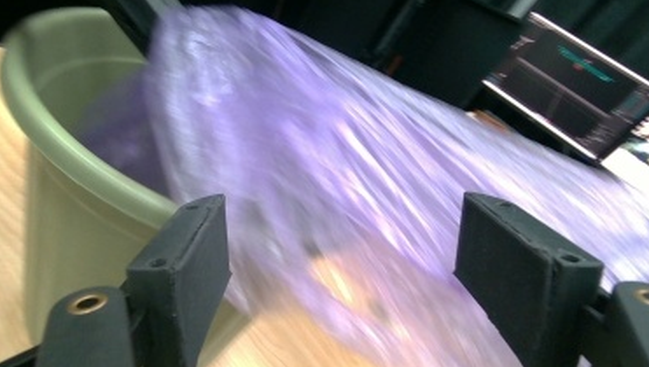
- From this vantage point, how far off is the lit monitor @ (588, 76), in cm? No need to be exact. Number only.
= 160
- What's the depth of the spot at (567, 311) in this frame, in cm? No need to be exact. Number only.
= 7
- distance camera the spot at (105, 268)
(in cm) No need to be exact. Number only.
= 17
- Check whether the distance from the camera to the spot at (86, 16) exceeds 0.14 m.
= yep
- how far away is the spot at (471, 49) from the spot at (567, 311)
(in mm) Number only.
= 1816
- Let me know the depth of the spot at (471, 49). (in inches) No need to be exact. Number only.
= 66
